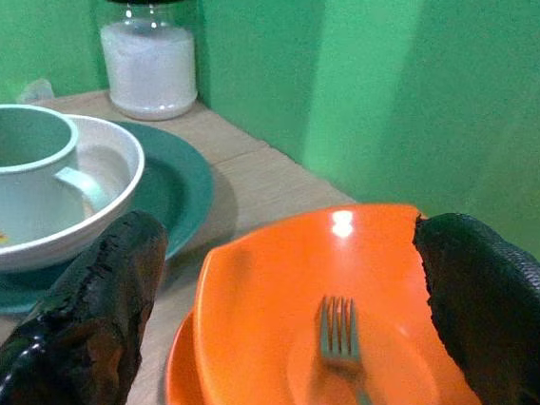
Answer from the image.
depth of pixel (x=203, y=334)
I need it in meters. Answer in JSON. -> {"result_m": 0.188}
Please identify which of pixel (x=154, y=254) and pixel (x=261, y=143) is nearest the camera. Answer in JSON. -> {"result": "pixel (x=154, y=254)"}
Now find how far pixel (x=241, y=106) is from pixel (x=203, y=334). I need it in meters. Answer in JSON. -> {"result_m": 0.298}
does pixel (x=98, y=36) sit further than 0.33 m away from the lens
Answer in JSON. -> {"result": true}
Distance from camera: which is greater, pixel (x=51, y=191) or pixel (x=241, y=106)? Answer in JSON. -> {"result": "pixel (x=241, y=106)"}
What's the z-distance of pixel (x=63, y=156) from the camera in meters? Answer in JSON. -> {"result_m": 0.232}
